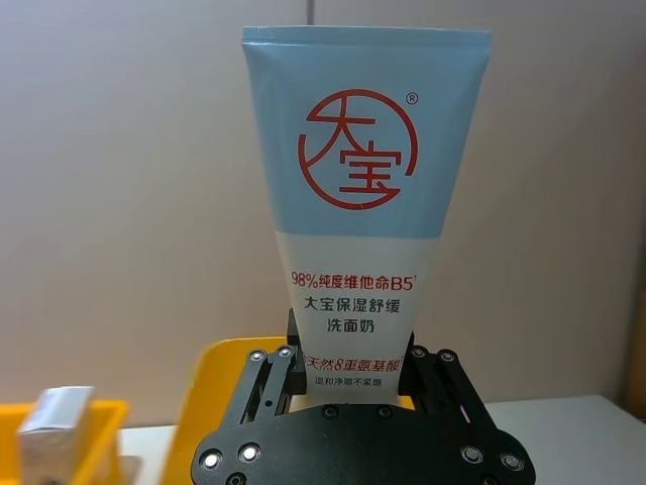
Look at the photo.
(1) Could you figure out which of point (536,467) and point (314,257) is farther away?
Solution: Point (536,467)
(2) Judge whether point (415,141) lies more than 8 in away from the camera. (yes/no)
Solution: No
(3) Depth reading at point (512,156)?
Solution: Roughly 18.4 in
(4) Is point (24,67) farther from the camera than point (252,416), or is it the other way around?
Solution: Point (24,67)
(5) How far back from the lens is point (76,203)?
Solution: Roughly 15.9 in
